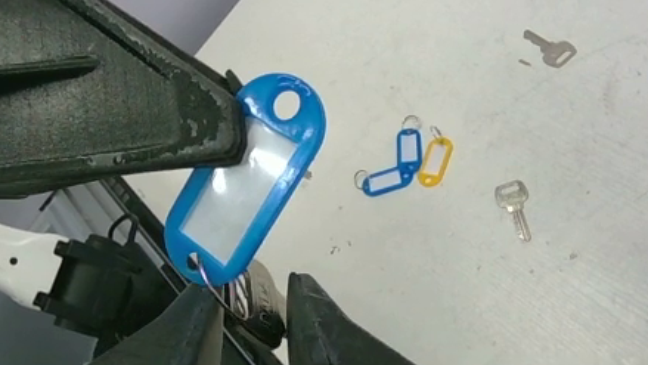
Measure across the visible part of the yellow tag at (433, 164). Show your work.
Physical size ≈ 5.0 cm
Endpoints: (427, 187), (443, 136)
Size in pixels = √((443 − 427)² + (187 − 136)²) = 53 px
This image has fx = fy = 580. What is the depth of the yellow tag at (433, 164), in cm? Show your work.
Depth = focal length × physical size / size in pixels = 580 × 5.0 / 53 = 54.7 cm
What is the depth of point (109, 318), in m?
0.534
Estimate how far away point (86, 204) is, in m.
0.774
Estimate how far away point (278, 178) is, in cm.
12.3
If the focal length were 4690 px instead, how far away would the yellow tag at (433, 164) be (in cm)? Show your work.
Depth = focal length × physical size / size in pixels = 4690 × 5.0 / 53 = 442.5 cm
